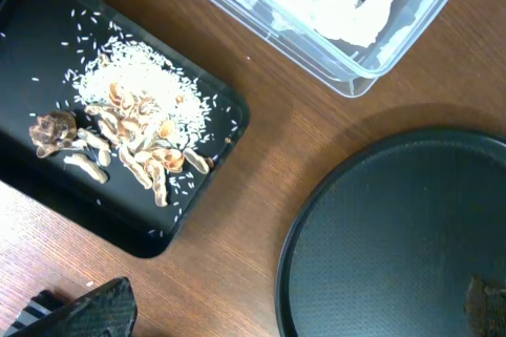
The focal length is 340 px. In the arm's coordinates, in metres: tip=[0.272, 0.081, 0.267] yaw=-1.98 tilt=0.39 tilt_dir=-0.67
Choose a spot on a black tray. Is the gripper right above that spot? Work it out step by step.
Black tray: at (19, 53)
Spot straight below the gripper: (276, 183)
Offset right in the image ≈ -0.250 m
Offset up in the image ≈ 0.128 m
Image right, in the arm's axes = (cos(yaw), sin(yaw)) = (cos(-1.98), sin(-1.98)) = (-0.398, -0.917)
Image up, in the arm's axes = (-sin(yaw), cos(yaw)) = (0.917, -0.398)
Move = offset right × image right + offset up × image up = -0.250 × (-0.398, -0.917) + 0.128 × (0.917, -0.398) = (0.217, 0.178) m
Goal = tip + move = (0.272, 0.081) + (0.217, 0.178) = (0.489, 0.259) m
Length of the move = √(0.217² + 0.178²) = 0.281 m
Lined up (within 0.02 m)? 0.281 ≥ 0.02, so no
